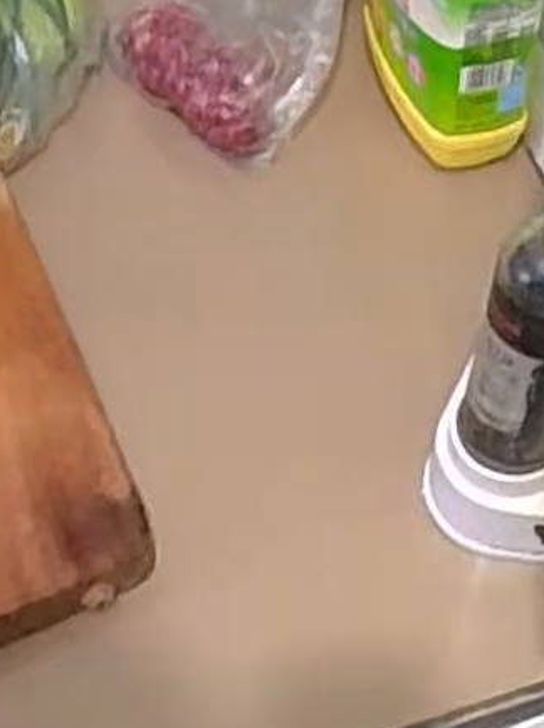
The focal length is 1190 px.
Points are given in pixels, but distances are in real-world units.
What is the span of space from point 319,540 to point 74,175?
0.44m

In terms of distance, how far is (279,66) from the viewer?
72.3 centimetres

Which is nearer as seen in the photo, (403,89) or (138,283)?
(403,89)

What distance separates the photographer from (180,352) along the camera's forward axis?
1.18 meters

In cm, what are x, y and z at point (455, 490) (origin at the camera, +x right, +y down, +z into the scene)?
(9.1, 6.2, 58.3)

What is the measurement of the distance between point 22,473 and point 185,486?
64.5 centimetres

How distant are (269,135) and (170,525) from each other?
60.9 cm

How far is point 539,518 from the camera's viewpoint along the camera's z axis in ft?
1.84

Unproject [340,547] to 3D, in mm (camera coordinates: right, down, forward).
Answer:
(70, 182, 1205)

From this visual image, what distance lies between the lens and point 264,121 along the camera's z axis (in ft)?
2.38

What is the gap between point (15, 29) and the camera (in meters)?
0.76

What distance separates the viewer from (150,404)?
1208 millimetres

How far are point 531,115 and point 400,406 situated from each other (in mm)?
427

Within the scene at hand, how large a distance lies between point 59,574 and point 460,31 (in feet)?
1.13

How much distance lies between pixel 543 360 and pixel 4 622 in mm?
273

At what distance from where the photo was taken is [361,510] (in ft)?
3.90

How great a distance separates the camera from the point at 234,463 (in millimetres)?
1203

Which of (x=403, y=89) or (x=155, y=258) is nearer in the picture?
(x=403, y=89)

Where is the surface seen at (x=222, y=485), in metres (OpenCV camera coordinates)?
(-0.048, 0.120, 1.219)

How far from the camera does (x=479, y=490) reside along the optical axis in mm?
567
